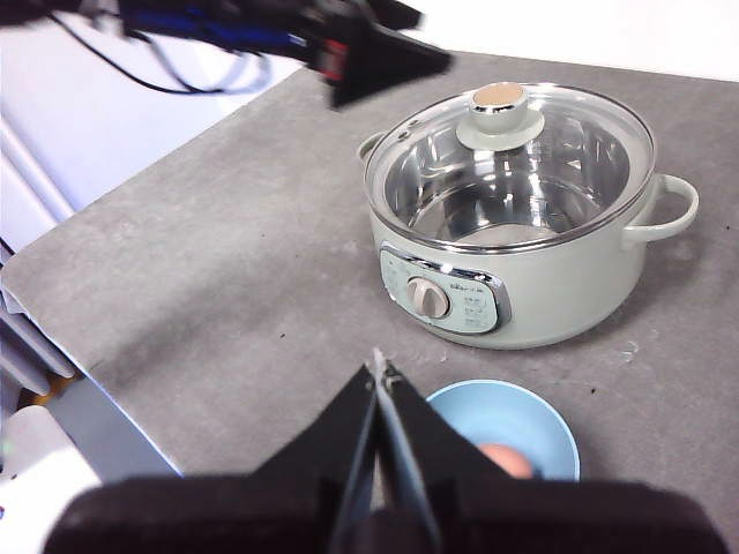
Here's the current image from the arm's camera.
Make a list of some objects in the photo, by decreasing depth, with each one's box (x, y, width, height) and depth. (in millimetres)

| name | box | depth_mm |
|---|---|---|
| white electric cooking pot | [358, 83, 341, 266] | 548 |
| glass pot lid | [365, 83, 290, 170] | 527 |
| light blue bowl | [427, 380, 153, 101] | 402 |

